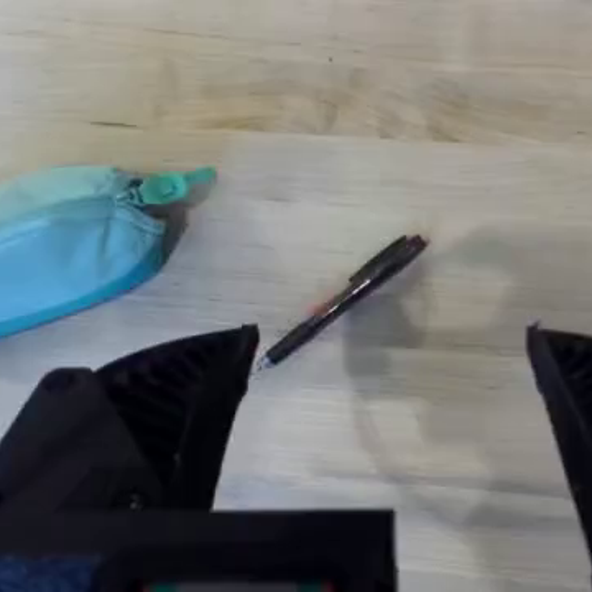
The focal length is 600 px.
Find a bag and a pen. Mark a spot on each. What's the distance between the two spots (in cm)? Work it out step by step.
Bag: pixel (45, 245), depth: about 33.3 cm
Pen: pixel (388, 262), depth: about 38.8 cm
Offset in the image plane: about 19.0 cm
Depth offset = 38.8 - 33.3 = 5.5 cm
Straight-line distance = sqrt(offset in the image plane^2 + depth offset^2) = sqrt(19.0^2 + 5.5^2) = 19.8 cm
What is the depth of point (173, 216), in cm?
40.8
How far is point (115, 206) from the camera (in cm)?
34.9
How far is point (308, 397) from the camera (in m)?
0.40
